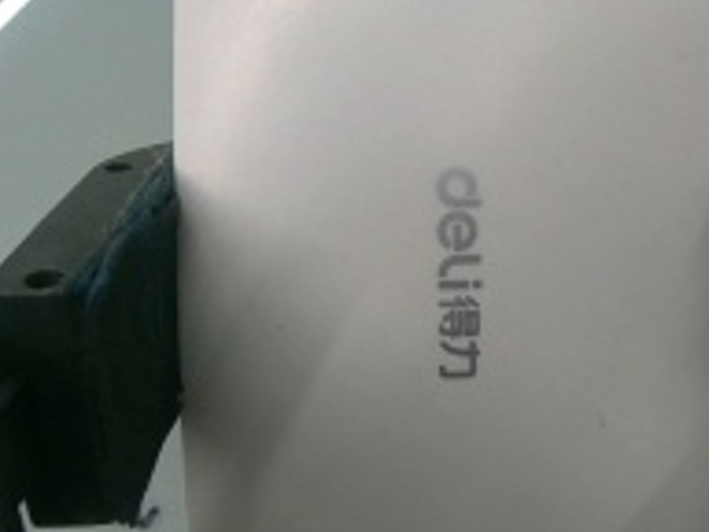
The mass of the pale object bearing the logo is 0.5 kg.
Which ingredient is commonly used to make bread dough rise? Yeast
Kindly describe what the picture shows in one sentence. The picture shows a close view of a pale, smooth object printed with a grey "deli得力" logo turned on its side, with a dark gripper finger against its left edge.
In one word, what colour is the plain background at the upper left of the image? Grey
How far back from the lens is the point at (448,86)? 9.8 cm
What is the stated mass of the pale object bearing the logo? The stated mass of the object is 0.5 kg.
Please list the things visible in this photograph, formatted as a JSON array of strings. ["pale object with printed lettering", "dark gripper finger with blue padding"]
